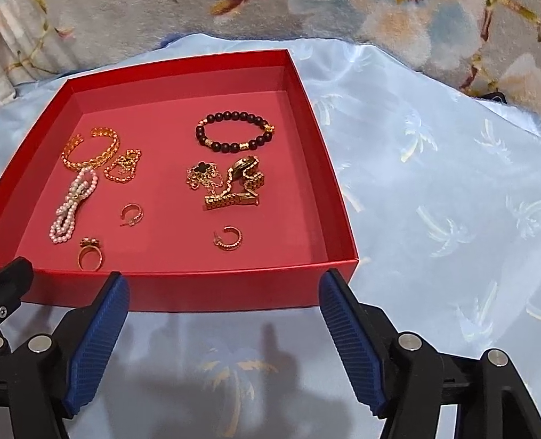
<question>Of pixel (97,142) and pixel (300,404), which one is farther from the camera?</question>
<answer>Pixel (97,142)</answer>
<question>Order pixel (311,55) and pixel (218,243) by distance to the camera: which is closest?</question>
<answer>Pixel (218,243)</answer>
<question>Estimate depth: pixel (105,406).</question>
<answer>0.141 meters</answer>
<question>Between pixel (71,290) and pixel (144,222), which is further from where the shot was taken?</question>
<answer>Pixel (144,222)</answer>
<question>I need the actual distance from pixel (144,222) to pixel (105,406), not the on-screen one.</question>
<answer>0.134 meters</answer>
